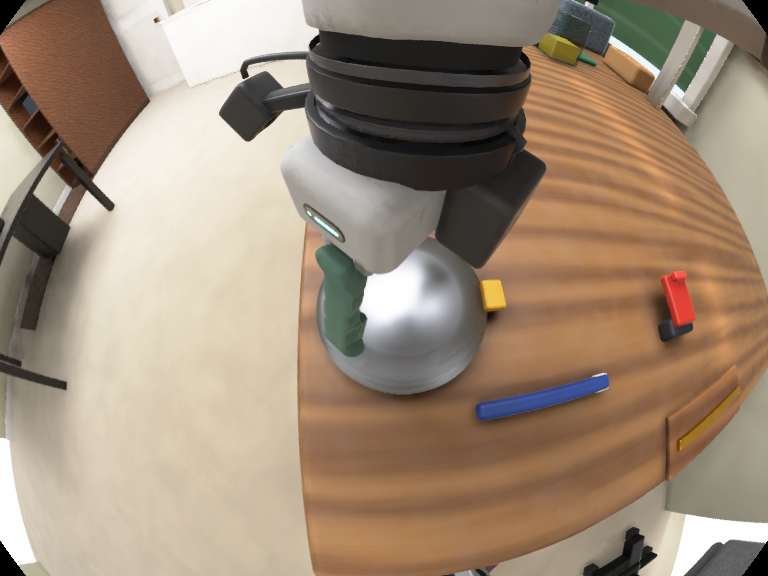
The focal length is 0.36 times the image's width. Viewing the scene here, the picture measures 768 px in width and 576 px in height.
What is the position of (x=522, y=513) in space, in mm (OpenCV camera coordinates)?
(127, 206, 171)

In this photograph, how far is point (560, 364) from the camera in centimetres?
22.6

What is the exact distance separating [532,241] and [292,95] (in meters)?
0.283

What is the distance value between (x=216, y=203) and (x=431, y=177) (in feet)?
5.348

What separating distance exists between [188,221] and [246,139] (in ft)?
5.227

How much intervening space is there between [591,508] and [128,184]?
290.0cm

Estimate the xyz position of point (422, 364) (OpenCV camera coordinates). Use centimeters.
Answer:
(3.1, 6.1, 21.4)

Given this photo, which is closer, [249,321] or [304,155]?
[304,155]

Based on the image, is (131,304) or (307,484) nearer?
(307,484)

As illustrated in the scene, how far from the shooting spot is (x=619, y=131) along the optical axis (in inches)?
16.10

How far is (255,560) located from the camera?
638mm

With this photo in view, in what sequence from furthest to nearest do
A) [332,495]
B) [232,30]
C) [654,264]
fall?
[232,30] → [654,264] → [332,495]

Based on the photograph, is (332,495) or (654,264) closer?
(332,495)

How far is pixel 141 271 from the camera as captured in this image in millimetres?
1154

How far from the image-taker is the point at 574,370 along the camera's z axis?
0.223 metres

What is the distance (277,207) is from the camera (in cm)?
127.3

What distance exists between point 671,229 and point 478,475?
0.525 meters

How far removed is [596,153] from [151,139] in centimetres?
321.2

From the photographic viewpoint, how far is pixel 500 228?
0.072 metres

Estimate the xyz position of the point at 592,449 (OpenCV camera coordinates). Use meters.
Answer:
(0.210, 0.162, 0.189)

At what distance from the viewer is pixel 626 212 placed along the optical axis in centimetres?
30.5

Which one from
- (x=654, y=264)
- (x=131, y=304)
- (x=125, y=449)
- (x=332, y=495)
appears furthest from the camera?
(x=131, y=304)

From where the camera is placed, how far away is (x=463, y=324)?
0.742ft
